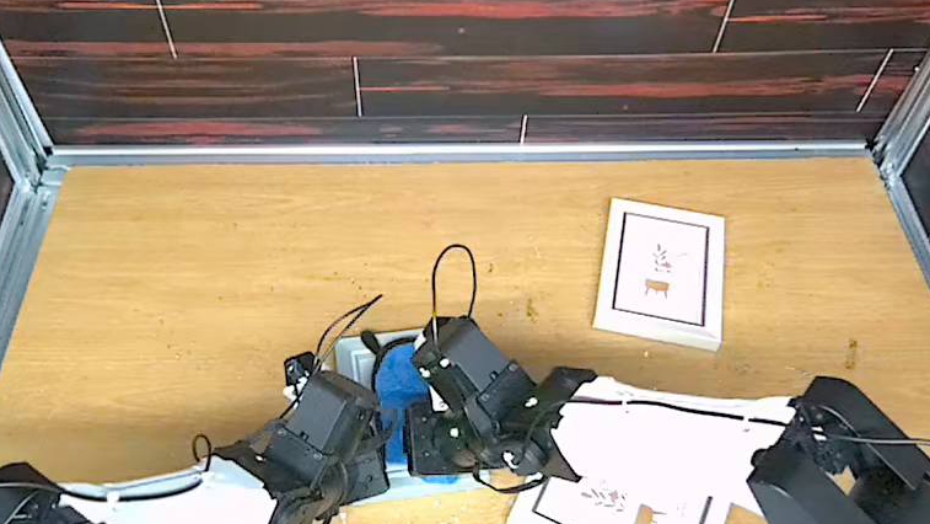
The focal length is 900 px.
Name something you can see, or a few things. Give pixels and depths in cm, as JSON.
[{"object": "white picture frame black border", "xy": [659, 278], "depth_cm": 109.1}]
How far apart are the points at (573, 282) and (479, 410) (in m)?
0.41
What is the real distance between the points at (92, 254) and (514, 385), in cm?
63.9
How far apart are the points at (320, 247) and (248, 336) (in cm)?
15.5
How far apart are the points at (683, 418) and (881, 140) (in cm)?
85.1
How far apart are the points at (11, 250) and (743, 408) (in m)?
0.97
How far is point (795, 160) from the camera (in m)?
1.25
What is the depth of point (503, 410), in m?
0.73
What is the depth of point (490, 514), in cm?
91.7
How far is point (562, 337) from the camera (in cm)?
104.6
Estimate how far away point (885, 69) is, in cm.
116.5
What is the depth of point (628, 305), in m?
1.06
